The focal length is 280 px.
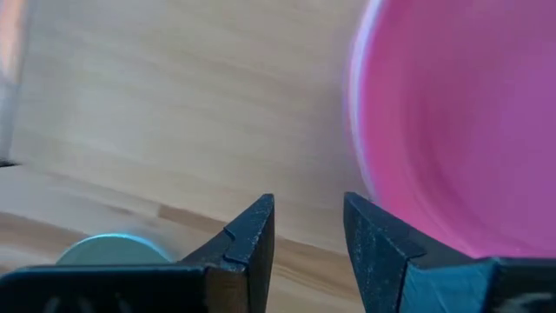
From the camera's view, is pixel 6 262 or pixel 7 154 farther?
pixel 6 262

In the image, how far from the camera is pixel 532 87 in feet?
0.492

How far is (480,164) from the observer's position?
0.515ft

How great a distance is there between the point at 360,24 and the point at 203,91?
0.322 ft

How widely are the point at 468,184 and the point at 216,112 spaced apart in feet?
0.496

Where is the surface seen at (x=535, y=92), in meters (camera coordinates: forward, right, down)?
(0.150, 0.136, -0.035)

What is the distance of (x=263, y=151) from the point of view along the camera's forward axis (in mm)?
167

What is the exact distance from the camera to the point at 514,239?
158 mm

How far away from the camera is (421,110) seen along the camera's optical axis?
0.494 ft

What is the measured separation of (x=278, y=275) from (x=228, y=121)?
0.739ft

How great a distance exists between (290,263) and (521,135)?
0.249 metres

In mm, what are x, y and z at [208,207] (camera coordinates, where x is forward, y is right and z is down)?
(173, -45, 31)

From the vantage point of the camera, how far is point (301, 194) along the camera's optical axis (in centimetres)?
16.8

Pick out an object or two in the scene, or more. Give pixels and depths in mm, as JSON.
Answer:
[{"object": "magenta plate", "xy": [460, 122], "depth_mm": 154}]

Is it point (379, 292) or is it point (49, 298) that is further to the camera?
point (379, 292)

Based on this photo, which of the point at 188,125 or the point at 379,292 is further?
the point at 188,125

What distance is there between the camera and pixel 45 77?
0.573 ft

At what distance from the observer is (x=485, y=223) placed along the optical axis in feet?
0.520
